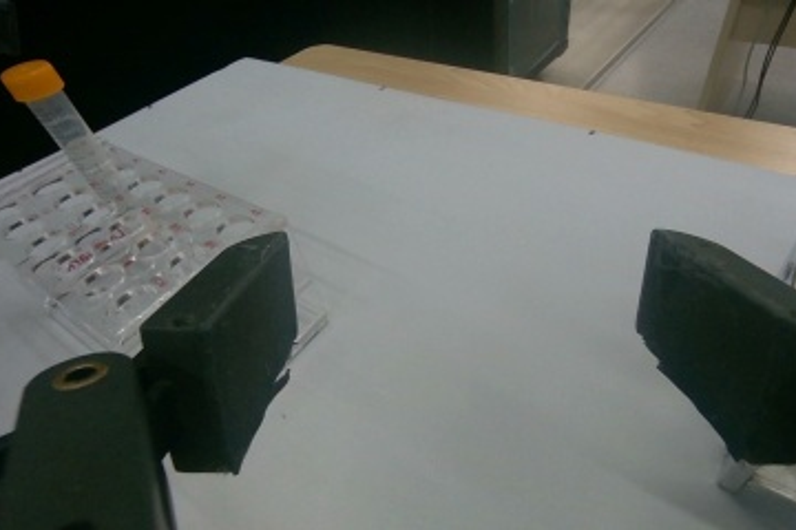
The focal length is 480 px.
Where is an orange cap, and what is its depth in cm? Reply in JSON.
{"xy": [32, 80], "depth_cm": 21.3}
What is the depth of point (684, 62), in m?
1.93
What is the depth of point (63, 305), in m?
0.18
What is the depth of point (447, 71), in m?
0.50
